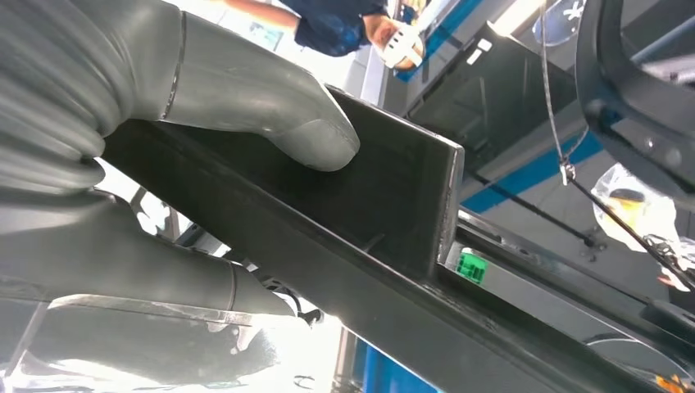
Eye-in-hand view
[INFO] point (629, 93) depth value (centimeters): 25.8
